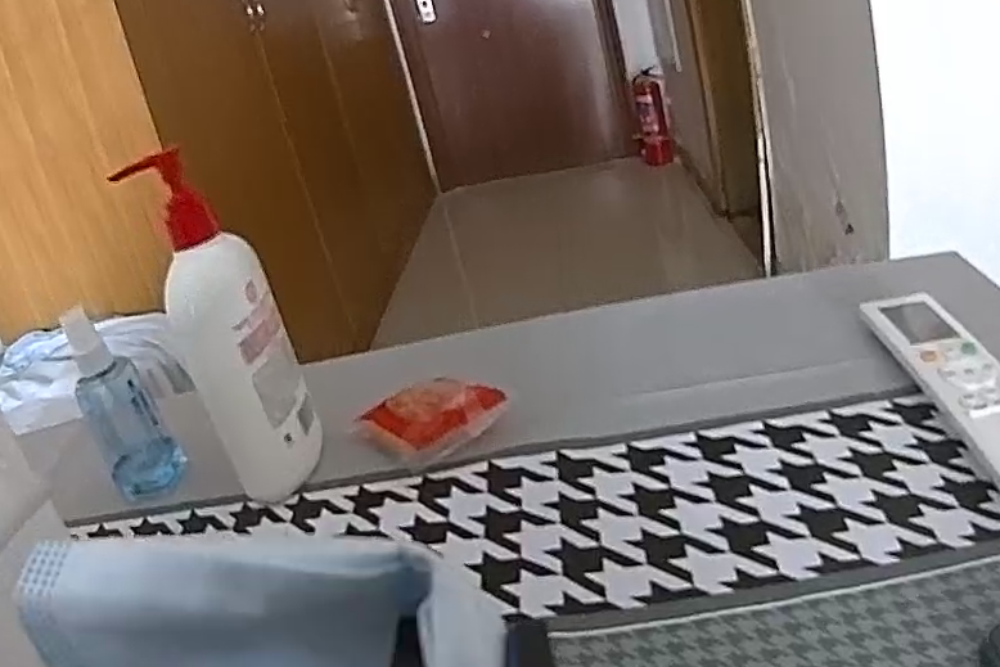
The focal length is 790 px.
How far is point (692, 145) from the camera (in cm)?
301.8
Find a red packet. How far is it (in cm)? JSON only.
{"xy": [431, 415], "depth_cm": 42.3}
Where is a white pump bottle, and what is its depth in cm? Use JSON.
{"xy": [237, 359], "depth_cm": 39.0}
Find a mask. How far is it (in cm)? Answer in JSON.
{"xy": [211, 618], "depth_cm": 12.2}
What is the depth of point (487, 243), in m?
3.008
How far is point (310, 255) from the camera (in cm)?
205.1
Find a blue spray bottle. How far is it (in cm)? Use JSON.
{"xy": [129, 410], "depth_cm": 45.2}
